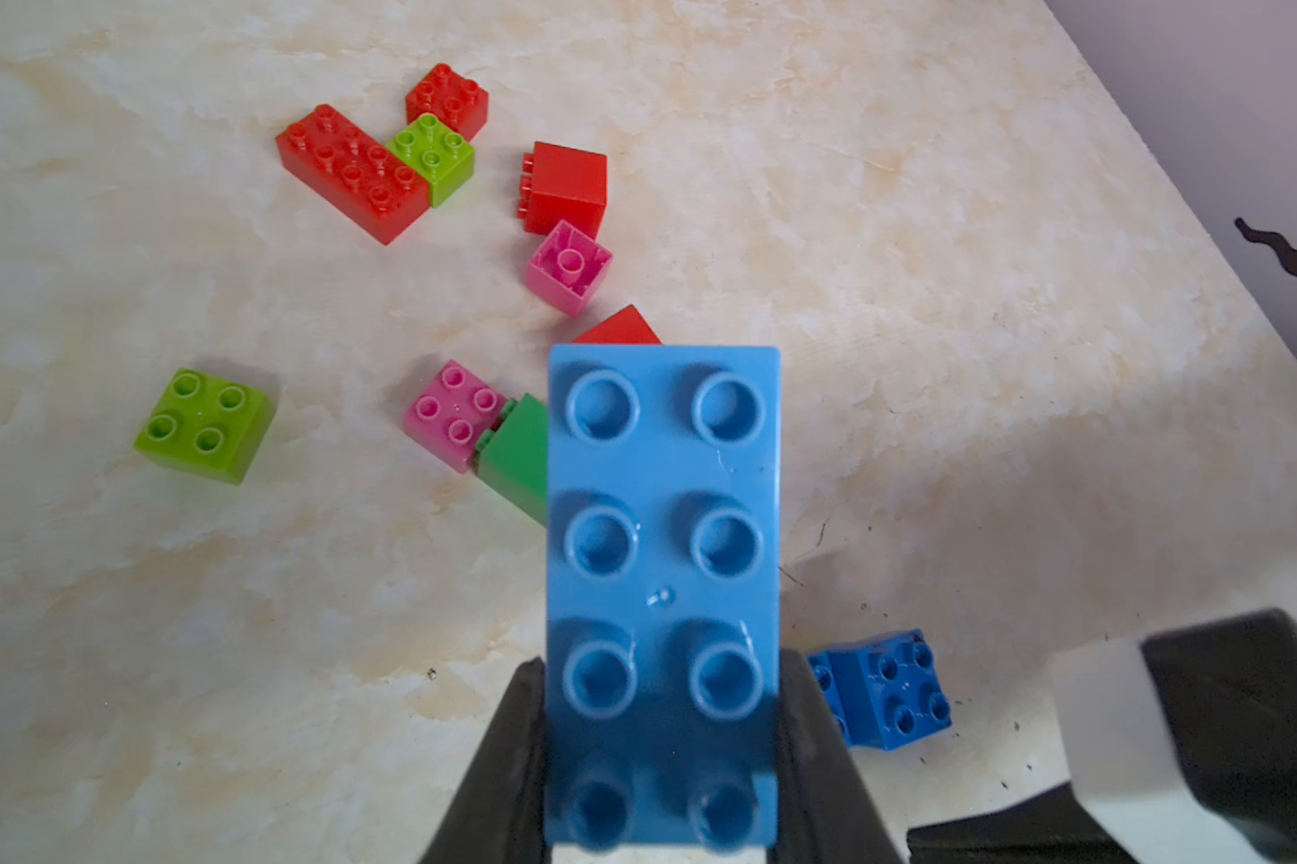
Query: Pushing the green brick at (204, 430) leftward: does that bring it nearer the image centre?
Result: no
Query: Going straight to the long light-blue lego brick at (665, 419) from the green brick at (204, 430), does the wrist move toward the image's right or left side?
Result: right
